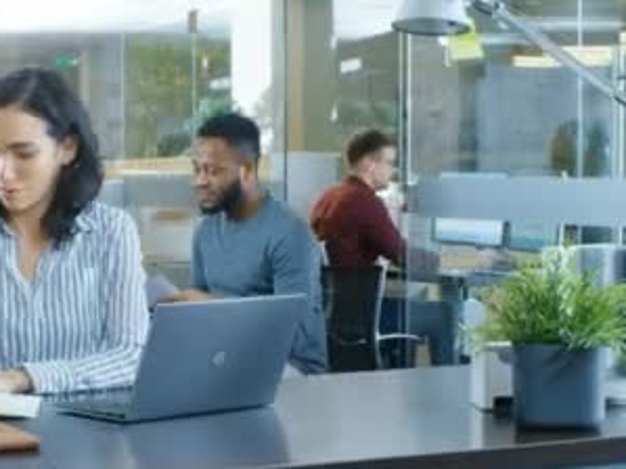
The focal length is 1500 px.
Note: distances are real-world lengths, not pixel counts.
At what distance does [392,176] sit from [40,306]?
399cm

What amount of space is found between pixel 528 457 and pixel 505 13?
0.81 metres

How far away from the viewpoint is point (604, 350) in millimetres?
2056

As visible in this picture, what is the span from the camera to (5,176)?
8.73 feet

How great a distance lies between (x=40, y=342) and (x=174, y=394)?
26.2 inches

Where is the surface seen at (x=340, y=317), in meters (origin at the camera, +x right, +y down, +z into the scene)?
(0.09, 0.28, 5.03)

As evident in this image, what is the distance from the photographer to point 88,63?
894cm

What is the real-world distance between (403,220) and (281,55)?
2261 millimetres

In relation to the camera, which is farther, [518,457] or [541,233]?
[541,233]

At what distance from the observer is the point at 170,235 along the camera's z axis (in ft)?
26.5

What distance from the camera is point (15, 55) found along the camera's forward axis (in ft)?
28.5

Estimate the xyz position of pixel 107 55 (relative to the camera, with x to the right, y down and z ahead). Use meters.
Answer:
(-1.23, -1.08, 8.96)

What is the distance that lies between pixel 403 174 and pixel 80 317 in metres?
2.73

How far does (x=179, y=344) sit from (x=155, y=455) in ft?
0.73

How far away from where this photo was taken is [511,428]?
2.06 m

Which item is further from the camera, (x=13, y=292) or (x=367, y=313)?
(x=367, y=313)

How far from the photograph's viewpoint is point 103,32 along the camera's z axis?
9.06 m

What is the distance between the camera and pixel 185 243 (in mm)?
8046

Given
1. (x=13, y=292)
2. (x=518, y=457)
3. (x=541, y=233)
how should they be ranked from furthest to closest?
1. (x=541, y=233)
2. (x=13, y=292)
3. (x=518, y=457)

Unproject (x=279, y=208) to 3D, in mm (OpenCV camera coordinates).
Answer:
(-97, -76, 4333)

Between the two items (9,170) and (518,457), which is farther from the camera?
(9,170)

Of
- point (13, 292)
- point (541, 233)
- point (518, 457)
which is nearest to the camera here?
point (518, 457)

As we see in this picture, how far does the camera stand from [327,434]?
1989mm
